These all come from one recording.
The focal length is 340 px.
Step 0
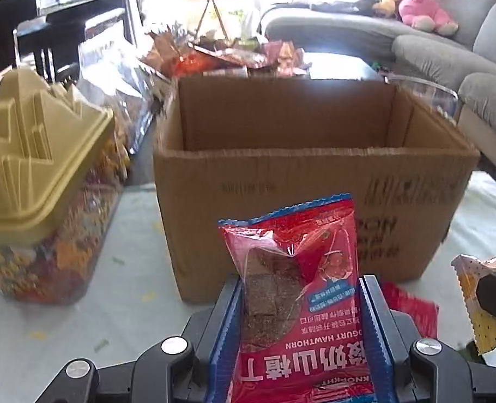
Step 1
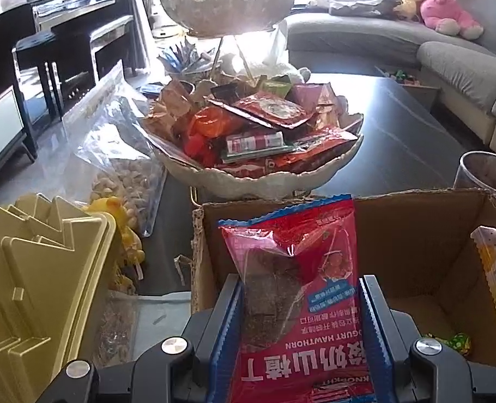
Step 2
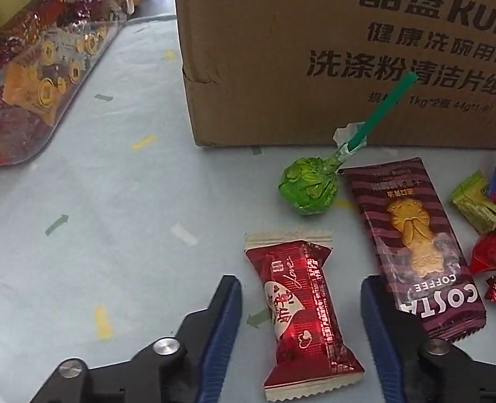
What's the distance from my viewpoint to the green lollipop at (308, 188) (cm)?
13.5 centimeters
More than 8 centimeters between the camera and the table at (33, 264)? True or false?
true
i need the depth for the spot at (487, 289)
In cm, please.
11.9 centimeters
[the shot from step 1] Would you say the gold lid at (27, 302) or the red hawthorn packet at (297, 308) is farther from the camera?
the gold lid
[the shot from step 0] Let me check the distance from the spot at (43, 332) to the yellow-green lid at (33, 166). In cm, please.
14.7 centimeters
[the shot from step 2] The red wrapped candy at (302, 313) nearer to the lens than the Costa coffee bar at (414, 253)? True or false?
true
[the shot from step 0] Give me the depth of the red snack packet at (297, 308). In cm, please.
10.7 centimeters
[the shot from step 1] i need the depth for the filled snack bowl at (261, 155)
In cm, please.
37.4 centimeters
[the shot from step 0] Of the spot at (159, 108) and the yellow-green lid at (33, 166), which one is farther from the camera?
the spot at (159, 108)
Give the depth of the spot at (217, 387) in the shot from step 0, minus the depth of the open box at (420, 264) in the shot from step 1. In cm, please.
-19.7 centimeters
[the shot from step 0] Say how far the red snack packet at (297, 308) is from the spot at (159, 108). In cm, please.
59.0 centimeters
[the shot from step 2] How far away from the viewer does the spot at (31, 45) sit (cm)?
15.3 centimeters
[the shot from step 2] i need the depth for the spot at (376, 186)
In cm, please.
14.8 centimeters
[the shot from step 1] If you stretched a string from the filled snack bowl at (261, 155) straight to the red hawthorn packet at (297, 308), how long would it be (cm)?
28.0 centimeters
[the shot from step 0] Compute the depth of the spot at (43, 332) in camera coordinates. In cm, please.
25.0 centimeters
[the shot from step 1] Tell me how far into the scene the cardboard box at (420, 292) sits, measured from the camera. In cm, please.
30.3 centimeters
